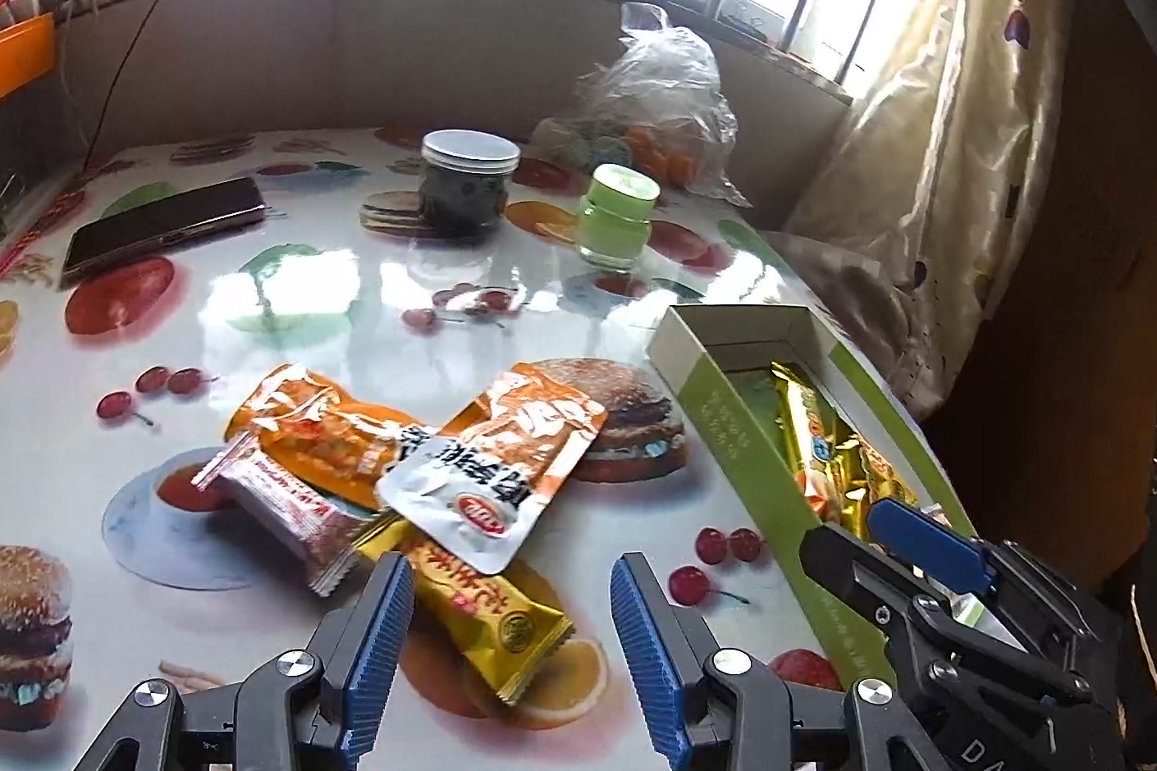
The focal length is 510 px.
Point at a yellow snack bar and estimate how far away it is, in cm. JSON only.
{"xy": [491, 618], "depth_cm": 16.1}
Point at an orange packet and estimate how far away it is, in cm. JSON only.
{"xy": [315, 433], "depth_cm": 20.4}
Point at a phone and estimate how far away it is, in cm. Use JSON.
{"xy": [163, 224], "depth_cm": 28.1}
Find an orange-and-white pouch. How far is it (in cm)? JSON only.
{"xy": [491, 462], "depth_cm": 20.1}
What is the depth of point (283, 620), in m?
0.161
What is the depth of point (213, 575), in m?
0.164
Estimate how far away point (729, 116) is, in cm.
40.7
